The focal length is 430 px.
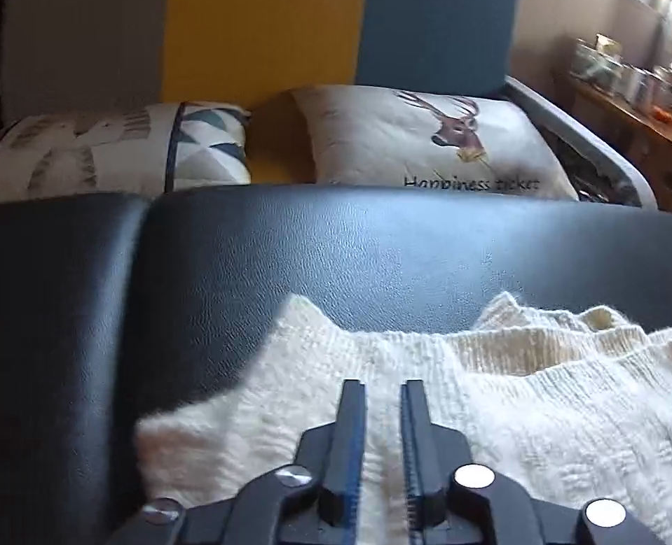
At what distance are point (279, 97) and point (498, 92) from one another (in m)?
0.506

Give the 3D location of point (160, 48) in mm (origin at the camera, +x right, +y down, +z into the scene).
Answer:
(-338, -415, 683)

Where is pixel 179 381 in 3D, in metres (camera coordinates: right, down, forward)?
(-0.085, 0.058, 0.217)

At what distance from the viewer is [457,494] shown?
0.244 feet

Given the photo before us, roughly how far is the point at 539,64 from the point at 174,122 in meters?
1.131

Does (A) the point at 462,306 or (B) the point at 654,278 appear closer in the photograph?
(A) the point at 462,306

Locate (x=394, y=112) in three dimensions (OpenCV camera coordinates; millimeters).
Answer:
(98, -279, 709)

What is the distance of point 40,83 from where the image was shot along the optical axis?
0.643m

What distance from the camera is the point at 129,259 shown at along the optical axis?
0.282 metres

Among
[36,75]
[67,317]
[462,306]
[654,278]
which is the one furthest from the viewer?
[36,75]

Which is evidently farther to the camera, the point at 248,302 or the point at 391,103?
the point at 391,103

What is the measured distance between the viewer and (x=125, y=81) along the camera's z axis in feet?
2.284

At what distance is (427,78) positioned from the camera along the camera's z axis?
0.840m

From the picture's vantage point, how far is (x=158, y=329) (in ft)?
0.788

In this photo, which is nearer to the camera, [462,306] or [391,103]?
[462,306]

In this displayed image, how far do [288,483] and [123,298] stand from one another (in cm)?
22.1

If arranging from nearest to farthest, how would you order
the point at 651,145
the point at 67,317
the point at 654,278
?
the point at 67,317, the point at 654,278, the point at 651,145

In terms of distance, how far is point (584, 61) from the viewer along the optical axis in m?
1.074

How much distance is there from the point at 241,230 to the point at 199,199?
0.056 m

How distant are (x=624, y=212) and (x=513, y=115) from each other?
0.424 meters

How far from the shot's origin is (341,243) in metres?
0.322

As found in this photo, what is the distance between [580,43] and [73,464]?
1.531 m

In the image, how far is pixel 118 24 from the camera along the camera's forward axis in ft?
2.081
